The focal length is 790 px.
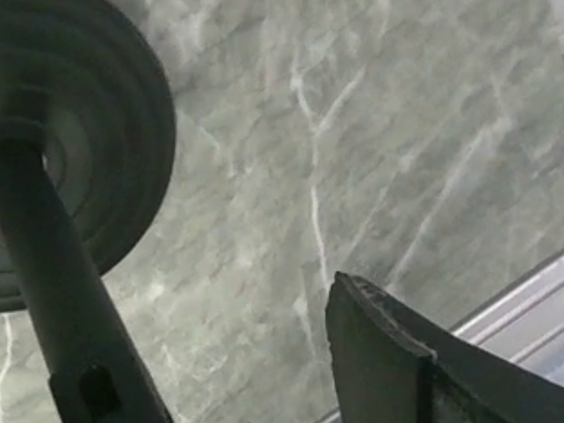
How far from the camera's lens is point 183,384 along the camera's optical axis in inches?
12.54

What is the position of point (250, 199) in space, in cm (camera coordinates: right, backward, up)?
(-1.3, -29.4, 0.4)

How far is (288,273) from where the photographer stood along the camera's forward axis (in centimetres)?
31.8

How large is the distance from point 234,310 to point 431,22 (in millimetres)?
132

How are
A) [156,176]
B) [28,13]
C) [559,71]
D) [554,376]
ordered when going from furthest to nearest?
1. [554,376]
2. [559,71]
3. [156,176]
4. [28,13]

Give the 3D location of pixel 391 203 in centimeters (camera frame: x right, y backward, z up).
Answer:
(4.3, -32.6, 0.3)

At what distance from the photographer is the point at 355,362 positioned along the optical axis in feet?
0.428

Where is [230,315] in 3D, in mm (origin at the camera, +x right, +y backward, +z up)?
(-21, -314, -41)

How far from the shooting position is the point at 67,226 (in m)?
0.192

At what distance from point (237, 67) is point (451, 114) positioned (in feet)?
0.318

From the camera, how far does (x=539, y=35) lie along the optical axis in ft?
1.060

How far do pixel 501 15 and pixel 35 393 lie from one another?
22.8 cm

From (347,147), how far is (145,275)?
9.1 centimetres

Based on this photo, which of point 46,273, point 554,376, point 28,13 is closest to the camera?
point 46,273

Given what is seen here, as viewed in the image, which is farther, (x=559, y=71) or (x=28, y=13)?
(x=559, y=71)

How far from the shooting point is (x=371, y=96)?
298mm

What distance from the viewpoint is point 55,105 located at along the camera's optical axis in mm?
230

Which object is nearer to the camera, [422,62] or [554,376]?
[422,62]

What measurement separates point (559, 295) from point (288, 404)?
0.475ft

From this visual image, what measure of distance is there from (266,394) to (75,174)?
0.485 feet

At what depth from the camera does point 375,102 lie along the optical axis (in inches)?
11.82

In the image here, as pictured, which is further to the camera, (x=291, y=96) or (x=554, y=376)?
(x=554, y=376)

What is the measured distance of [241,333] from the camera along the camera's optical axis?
0.321 metres
